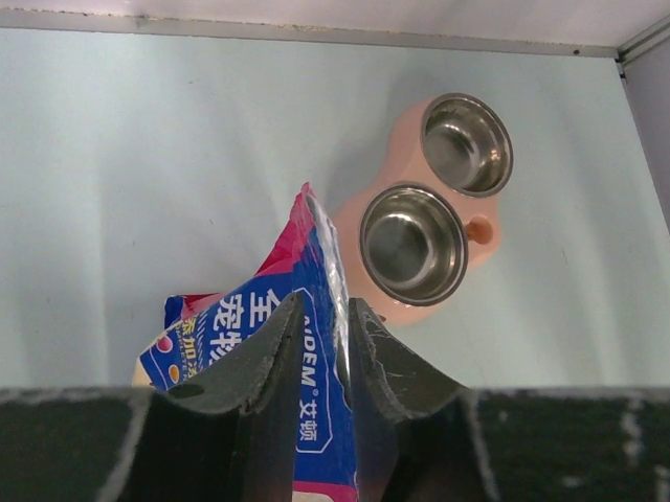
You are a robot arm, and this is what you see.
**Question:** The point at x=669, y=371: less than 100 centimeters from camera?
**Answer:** Yes.

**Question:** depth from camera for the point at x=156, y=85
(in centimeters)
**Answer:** Around 46.5 centimeters.

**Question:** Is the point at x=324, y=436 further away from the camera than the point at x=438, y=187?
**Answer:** No.

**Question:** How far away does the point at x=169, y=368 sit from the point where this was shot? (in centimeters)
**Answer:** Around 27.8 centimeters.

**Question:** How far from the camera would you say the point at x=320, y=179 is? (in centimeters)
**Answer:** Around 51.4 centimeters.

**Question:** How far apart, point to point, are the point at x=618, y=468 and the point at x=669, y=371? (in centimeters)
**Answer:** Around 81.0 centimeters.

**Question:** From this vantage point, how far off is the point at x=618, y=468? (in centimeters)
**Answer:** Around 3.1 centimeters.

